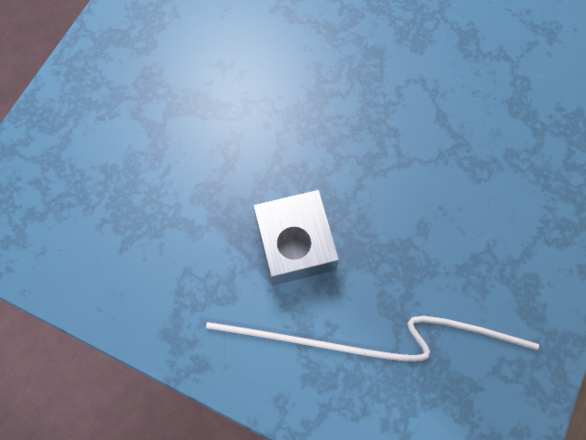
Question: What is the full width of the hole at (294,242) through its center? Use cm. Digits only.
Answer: 3.4

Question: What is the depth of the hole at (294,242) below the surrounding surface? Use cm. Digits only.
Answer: 3.7

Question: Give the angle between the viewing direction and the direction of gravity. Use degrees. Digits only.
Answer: 19

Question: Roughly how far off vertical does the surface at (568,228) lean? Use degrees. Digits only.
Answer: 90

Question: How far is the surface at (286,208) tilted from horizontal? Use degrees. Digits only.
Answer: 0

